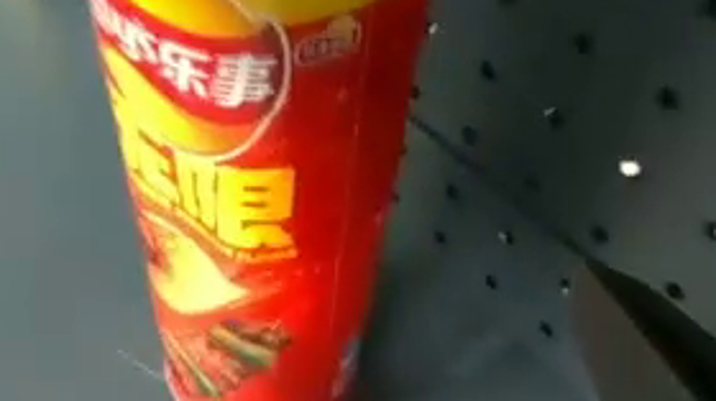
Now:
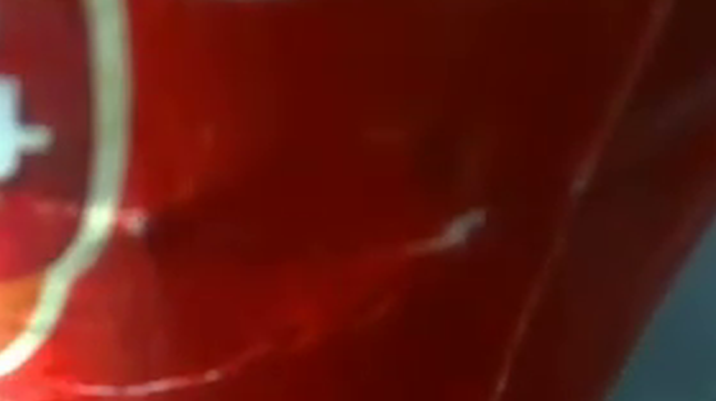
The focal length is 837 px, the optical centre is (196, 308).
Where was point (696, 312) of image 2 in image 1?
out of view
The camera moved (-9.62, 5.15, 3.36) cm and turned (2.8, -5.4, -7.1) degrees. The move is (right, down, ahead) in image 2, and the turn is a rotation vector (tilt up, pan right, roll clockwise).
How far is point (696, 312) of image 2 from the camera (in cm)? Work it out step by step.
Match in image 1: out of view, so can't triangulate
Estimated depth: about 26.3 cm
